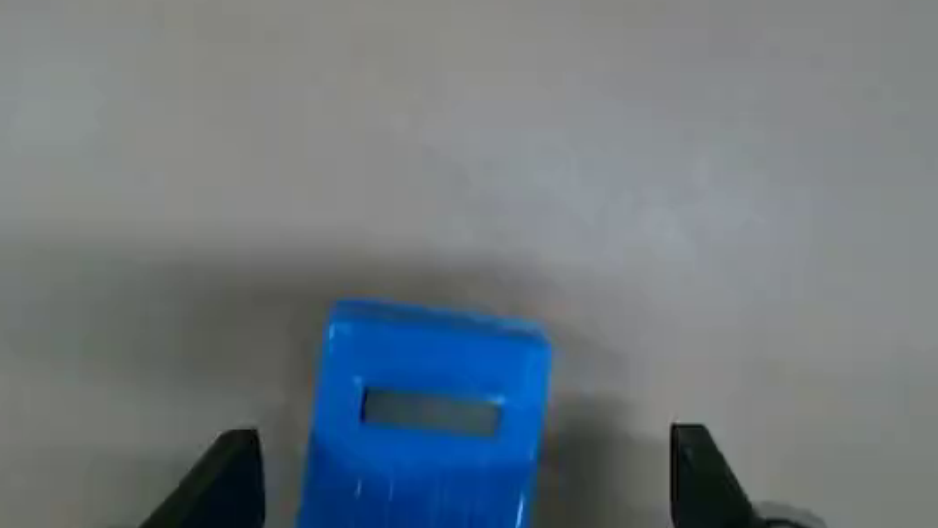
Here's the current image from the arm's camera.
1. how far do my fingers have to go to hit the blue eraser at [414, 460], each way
left 1.2 centimeters, down 0.2 centimeters and back 0.9 centimeters
